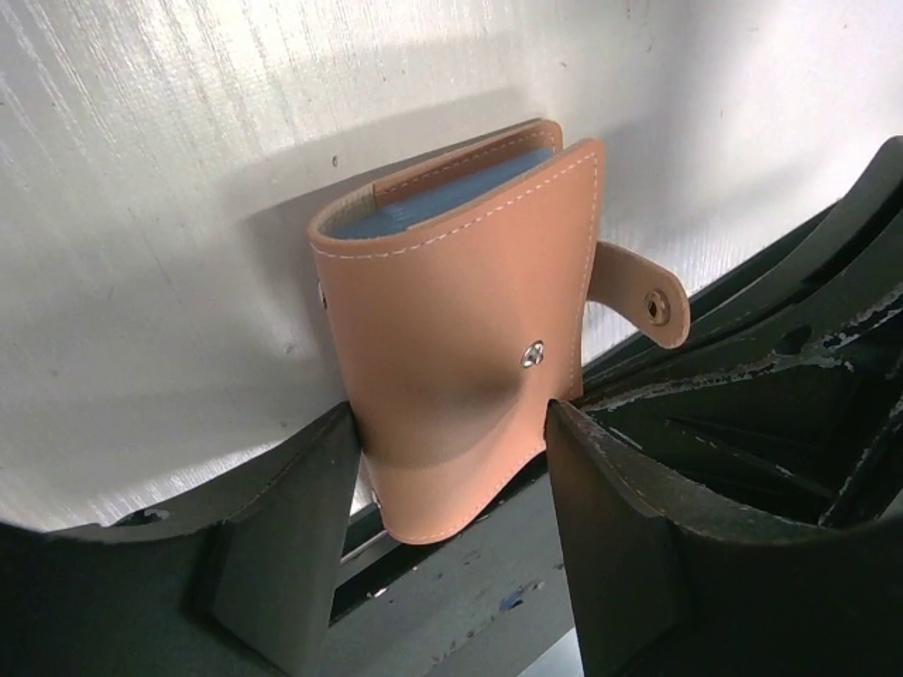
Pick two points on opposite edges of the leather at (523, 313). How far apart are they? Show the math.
Physical size ≈ 8.3 cm
Opposite edges: (346, 386), (649, 262)
Size in the image = √((649 − 346)² + (386 − 262)²) = 327 px
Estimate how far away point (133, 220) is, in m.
0.103
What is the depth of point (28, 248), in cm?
9.6
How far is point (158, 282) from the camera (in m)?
0.110
